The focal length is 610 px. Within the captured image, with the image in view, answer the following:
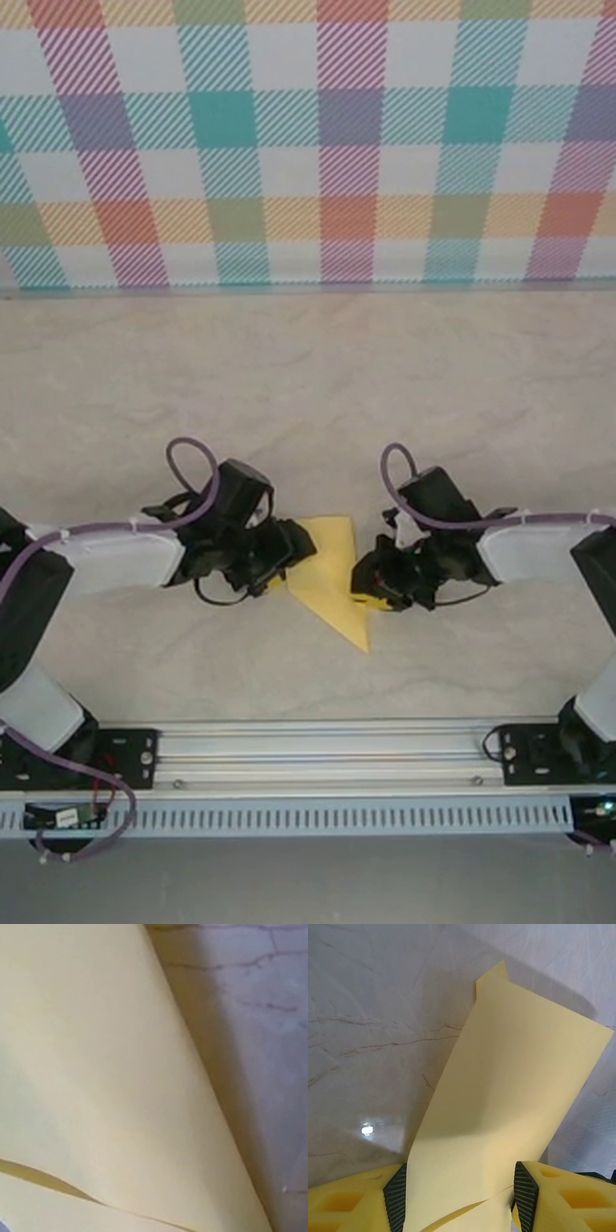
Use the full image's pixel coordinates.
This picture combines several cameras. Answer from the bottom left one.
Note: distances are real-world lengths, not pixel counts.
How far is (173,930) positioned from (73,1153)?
0.053m

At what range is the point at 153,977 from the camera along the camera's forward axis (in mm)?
72

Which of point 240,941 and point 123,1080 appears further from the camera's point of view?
point 123,1080

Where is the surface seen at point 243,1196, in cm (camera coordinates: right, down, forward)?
(1.2, 1.6, 7.9)

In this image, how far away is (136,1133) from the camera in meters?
0.091

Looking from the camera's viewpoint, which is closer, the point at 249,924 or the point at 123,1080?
the point at 249,924

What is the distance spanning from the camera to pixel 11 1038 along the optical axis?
0.106m

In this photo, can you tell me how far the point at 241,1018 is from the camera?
0.066 metres

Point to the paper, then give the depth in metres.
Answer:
(19,1001), 0.097 metres

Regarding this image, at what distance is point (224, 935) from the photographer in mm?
62

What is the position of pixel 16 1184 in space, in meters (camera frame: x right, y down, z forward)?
(-0.029, 0.023, 0.136)

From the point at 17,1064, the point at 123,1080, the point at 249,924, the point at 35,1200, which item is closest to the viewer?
the point at 249,924

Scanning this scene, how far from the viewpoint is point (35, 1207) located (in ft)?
0.443

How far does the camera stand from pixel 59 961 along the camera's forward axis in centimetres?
8.5

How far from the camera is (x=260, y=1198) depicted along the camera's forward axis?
0.079 meters

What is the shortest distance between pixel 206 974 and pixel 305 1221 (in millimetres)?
33
